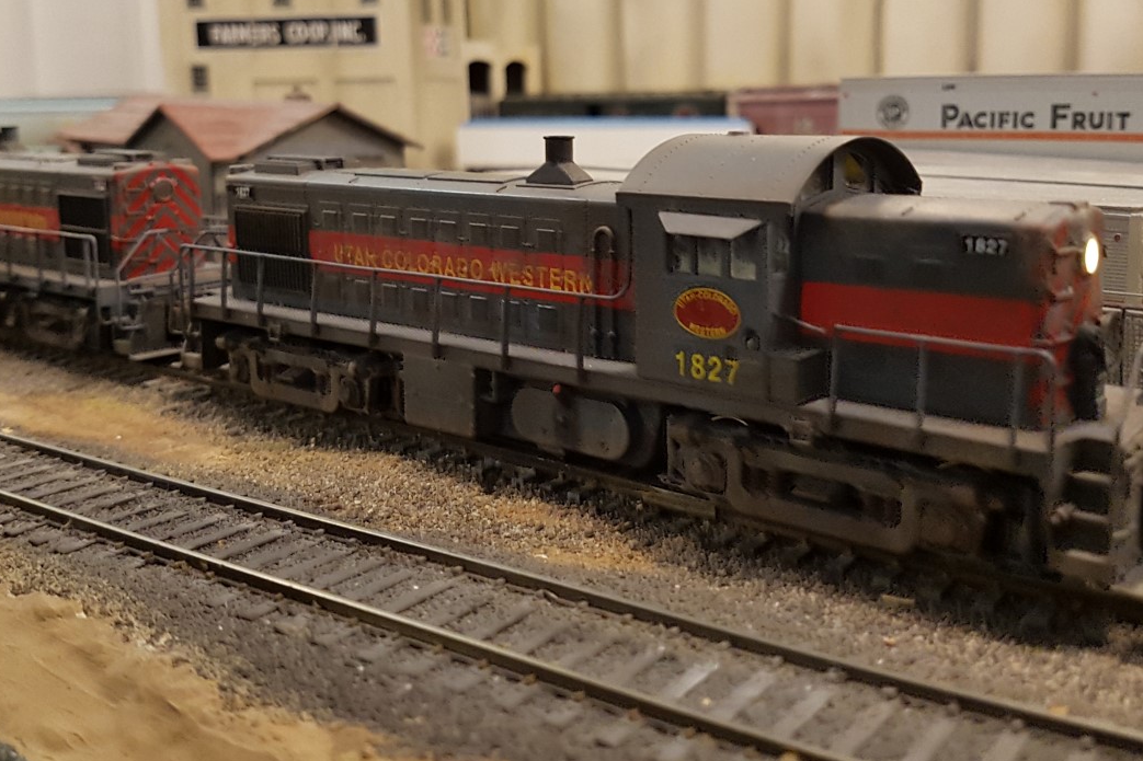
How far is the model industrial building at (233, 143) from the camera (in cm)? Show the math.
Endpoints: (61, 136), (411, 145)
Physical size ≈ 14.6 cm
Size in pixels = √((411 − 61)² + (145 − 136)²) = 350 px
Focal length ≈ 1190 px
Depth = focal length × physical size / size in pixels = 1190 × 14.6 / 350 = 49.6 cm
